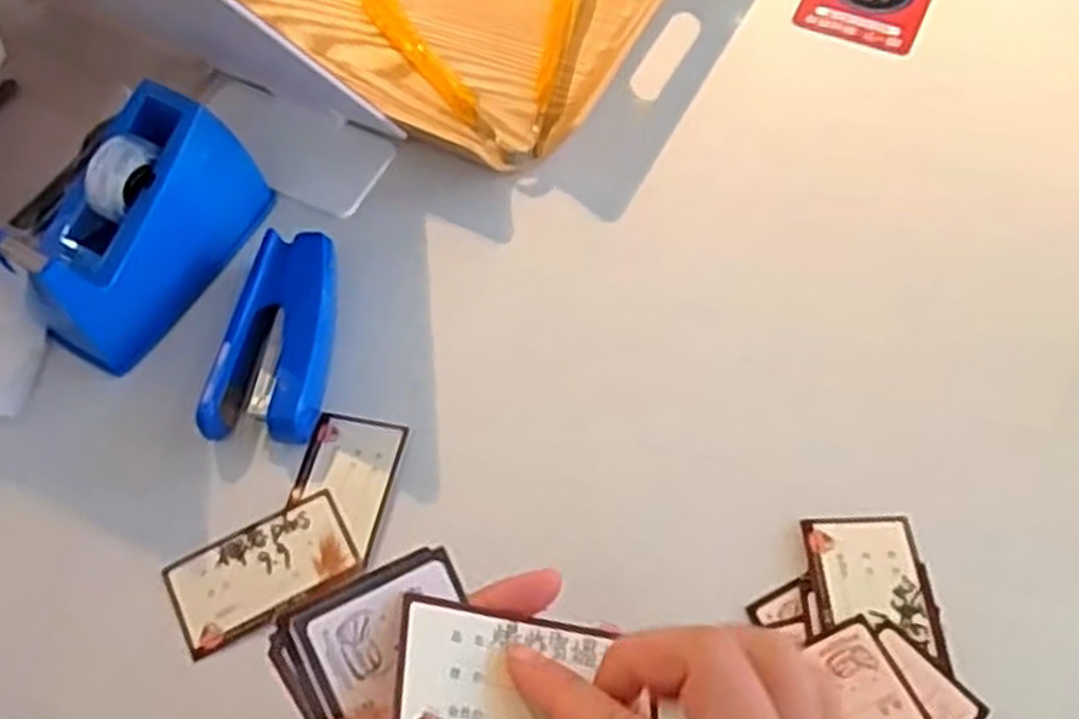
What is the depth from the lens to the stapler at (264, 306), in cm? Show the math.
Edge pixels: (321, 232), (275, 441)
Actual size across the view ≈ 11.4 cm
Size in pixels = √((321 − 275)² + (441 − 232)²) = 214 px
Focal length ≈ 940 px
Depth = focal length × actual size ÷ size in pixels = 940 × 11.4 ÷ 214 = 50.1 cm
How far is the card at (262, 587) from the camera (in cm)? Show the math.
Edge pixels: (176, 616), (348, 532)
Actual size across the view ≈ 9.3 cm
Size in pixels = √((348 − 176)² + (616 − 532)²) = 191 px
Depth = focal length × actual size ÷ size in pixels = 940 × 9.3 ÷ 191 = 45.8 cm
